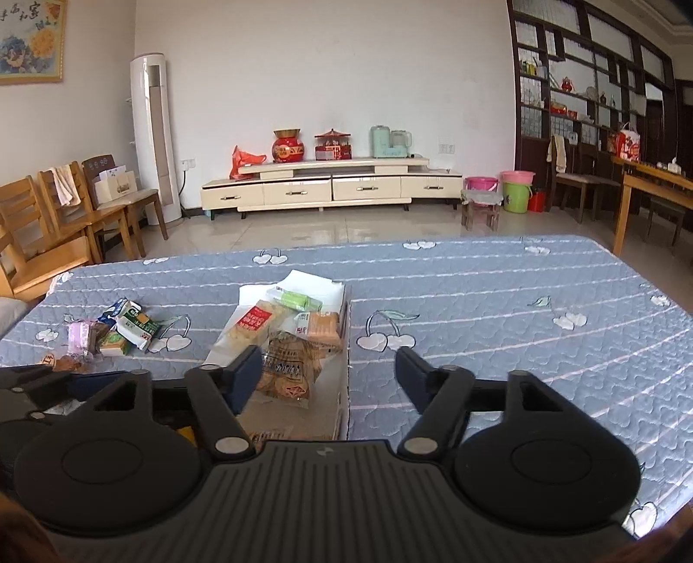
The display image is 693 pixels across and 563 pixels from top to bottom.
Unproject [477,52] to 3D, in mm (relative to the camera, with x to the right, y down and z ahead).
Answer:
(1402, -2100, 2271)

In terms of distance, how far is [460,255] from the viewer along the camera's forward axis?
61.5cm

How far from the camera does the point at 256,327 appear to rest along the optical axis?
0.375 metres

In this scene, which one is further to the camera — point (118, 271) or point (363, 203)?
point (363, 203)

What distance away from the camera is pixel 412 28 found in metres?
2.232

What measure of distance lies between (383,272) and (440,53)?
282.9 cm

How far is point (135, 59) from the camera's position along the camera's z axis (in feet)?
6.974

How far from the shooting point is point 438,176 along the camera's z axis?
263.6cm

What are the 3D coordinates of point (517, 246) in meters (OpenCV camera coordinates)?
(0.426, -0.069, 0.642)

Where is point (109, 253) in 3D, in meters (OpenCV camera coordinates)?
(-1.755, -0.186, 2.216)

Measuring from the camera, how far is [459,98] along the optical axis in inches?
98.56

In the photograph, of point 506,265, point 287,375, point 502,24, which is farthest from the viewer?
point 502,24

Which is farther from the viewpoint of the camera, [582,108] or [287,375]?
[582,108]

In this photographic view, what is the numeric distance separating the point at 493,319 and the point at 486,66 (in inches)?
120.84

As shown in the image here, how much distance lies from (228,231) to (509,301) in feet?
8.128

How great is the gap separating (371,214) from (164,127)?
2.115m

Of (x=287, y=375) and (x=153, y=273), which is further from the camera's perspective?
(x=153, y=273)

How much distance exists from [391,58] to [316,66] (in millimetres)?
673

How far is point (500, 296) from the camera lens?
0.467m

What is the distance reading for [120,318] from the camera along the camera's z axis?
38.3cm

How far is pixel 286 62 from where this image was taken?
2444 millimetres

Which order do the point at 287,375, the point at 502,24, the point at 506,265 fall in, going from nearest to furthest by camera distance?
the point at 287,375
the point at 506,265
the point at 502,24

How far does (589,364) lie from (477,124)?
9.729ft
